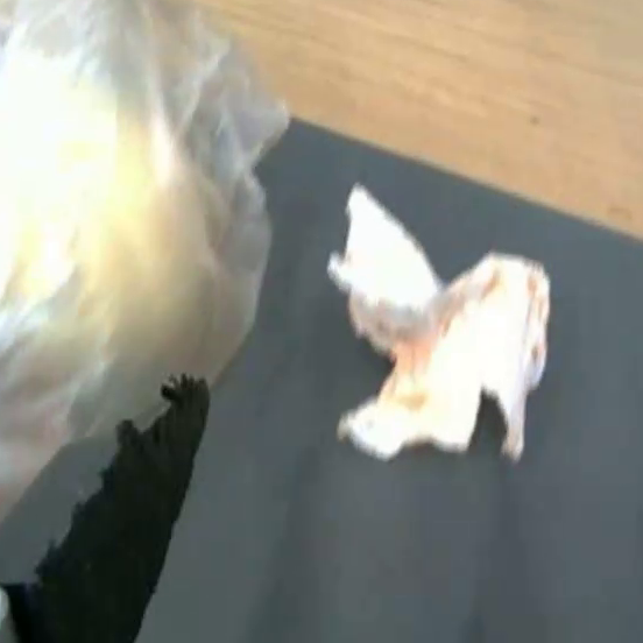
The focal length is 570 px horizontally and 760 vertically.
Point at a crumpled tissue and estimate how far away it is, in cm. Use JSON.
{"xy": [447, 334], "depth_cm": 18.0}
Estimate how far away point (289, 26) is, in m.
0.27
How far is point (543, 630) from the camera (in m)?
0.16
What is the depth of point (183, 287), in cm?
14.3
